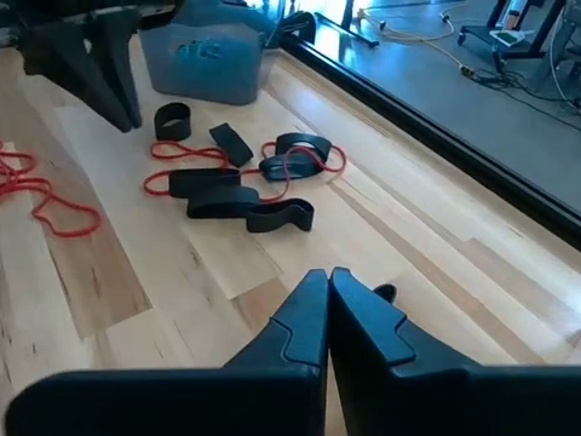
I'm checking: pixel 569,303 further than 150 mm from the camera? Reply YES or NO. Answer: YES.
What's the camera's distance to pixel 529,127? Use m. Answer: Approximately 2.337 m.
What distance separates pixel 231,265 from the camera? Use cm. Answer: Approximately 27.8 cm.
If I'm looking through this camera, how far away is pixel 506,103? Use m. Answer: Approximately 2.542 m.
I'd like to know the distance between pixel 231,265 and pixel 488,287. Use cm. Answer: Approximately 18.9 cm.
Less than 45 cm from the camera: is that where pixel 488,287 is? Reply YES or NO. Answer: YES.
